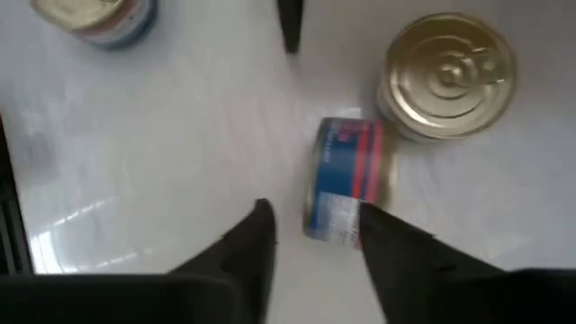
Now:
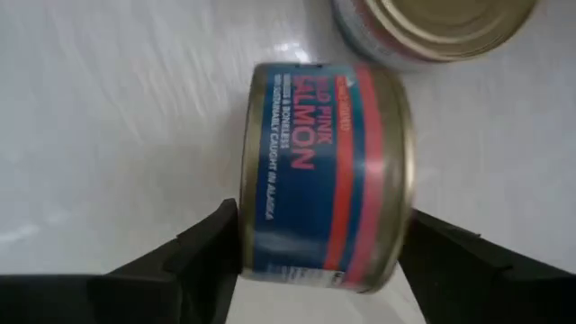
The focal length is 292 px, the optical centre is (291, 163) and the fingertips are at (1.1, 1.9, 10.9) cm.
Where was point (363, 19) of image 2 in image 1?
[388, 110]
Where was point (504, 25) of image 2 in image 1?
[485, 117]
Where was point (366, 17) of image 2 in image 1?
[389, 110]
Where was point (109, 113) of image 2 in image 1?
[237, 164]
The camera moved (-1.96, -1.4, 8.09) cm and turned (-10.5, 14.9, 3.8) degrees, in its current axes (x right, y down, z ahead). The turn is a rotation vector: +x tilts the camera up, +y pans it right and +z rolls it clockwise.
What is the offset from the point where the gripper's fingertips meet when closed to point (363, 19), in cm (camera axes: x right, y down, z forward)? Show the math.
In image 1: (388, 110)
Lens distortion: small
Without the rotation = (388, 110) rotated by (10.5, -14.9, -3.8) degrees = (306, 52)
Shift in x = 306 − 363 = -57 px
Pixels from centre = 306 − 291 = 15 px
Depth = (focal length × move right − pixels from centre × move ahead) / shift = (292 × (-1.96) − 15 × 8.09) / (-57) = (-572.32 − 121.35) / (-57) = -693.67 / (-57) = 12.2 cm
Right of the camera = (x − centre x) × depth / focal length = (363 − 291) × 12.2 / 292 = 3.0 cm
Down from the camera = (y − centre y) × depth / focal length = (19 − 163) × 12.2 / 292 = -6.0 cm
From the fingertips = (right, down, depth) − fingertips = (3.0, -6.0, 12.2) − (1.1, 1.9, 10.9) = (1.9, -7.9, 1.3) cm
If I closed now, would that point be between the fingertips? no
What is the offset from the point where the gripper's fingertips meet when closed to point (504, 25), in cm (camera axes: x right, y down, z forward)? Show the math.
In image 1: (485, 117)
Lens distortion: small
Without the rotation = (485, 117) rotated by (10.5, -14.9, -3.8) degrees = (391, 59)
Shift in x = 391 − 504 = -113 px
Pixels from centre = 391 − 291 = 100 px
Depth = (focal length × move right − pixels from centre × move ahead) / shift = (292 × (-1.96) − 100 × 8.09) / (-113) = (-572.32 − 809) / (-113) = -1381.32 / (-113) = 12.2 cm
Right of the camera = (x − centre x) × depth / focal length = (504 − 291) × 12.2 / 292 = 8.9 cm
Down from the camera = (y − centre y) × depth / focal length = (25 − 163) × 12.2 / 292 = -5.8 cm
From the fingertips = (right, down, depth) − fingertips = (8.9, -5.8, 12.2) − (1.1, 1.9, 10.9) = (7.8, -7.7, 1.3) cm
If I closed now, would that point be between the fingertips? no
